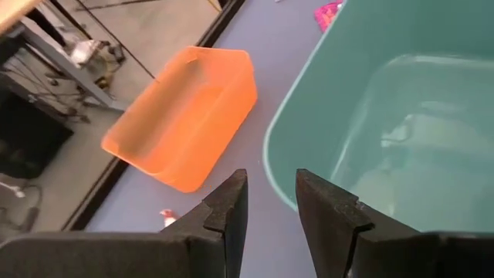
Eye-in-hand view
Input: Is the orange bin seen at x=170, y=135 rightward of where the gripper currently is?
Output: No
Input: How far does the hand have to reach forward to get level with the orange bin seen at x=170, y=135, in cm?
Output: About 24.5 centimeters
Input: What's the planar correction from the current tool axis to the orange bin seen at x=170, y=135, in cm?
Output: 12.4 centimeters to the left, 6.0 centimeters down
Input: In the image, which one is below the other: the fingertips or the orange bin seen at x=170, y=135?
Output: The fingertips
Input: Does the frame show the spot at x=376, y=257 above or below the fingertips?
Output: Below
